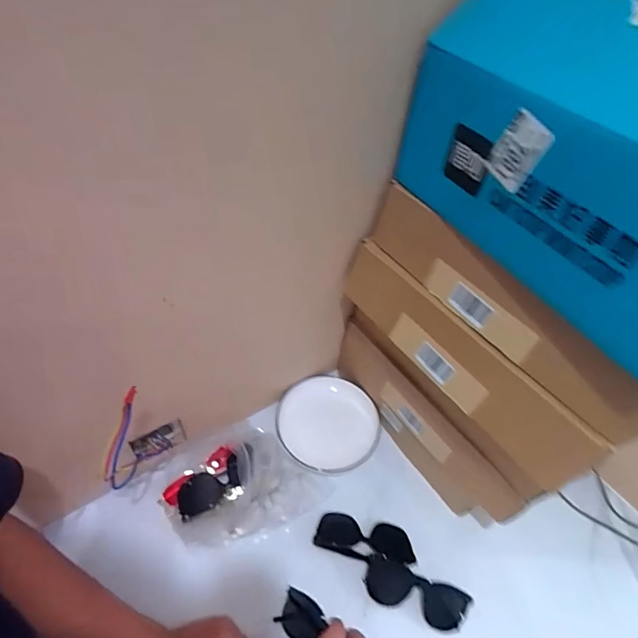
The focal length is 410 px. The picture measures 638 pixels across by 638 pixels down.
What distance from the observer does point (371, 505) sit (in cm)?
63.5

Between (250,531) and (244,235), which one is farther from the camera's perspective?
(250,531)

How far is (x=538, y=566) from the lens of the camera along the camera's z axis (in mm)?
608

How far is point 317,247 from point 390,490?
394 mm

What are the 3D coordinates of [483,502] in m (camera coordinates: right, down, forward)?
(0.227, 0.254, 0.570)

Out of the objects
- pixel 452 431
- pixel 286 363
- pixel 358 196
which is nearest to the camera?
pixel 358 196

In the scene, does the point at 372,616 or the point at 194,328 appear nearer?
the point at 194,328

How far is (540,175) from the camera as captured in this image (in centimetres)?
33.5

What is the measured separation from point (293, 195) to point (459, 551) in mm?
563

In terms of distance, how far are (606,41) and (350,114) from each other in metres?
0.203

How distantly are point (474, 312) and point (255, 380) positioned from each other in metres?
0.345

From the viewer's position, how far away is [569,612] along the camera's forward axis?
1.860ft

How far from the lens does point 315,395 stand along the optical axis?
2.389 ft

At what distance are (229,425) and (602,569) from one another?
60.0cm

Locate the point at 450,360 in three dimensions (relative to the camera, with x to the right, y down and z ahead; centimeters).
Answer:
(15.8, 4.9, 49.4)

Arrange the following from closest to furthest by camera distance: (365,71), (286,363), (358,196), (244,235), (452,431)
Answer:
1. (365,71)
2. (244,235)
3. (358,196)
4. (452,431)
5. (286,363)

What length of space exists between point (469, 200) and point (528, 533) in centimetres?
53.7

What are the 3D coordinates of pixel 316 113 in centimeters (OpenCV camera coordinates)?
(-0.2, -18.2, 36.5)

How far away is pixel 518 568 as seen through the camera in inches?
23.78

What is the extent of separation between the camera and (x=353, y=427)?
2.280ft

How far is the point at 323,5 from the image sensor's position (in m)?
0.214

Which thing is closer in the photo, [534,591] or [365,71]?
[365,71]

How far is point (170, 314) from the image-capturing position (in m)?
0.454
